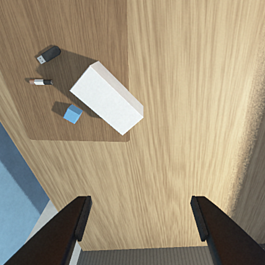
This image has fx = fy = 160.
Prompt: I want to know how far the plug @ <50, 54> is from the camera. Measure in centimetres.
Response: Close to 31.5 cm.

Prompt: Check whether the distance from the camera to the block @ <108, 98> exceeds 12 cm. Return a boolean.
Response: true

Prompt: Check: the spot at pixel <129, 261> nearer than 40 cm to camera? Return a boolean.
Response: false

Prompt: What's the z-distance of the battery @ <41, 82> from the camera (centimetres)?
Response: Close to 33.9 cm.

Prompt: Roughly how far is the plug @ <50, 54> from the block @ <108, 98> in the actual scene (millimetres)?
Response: Somewhere around 143 mm.

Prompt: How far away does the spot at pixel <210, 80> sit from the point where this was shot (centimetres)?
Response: It's roughly 32.6 cm from the lens.

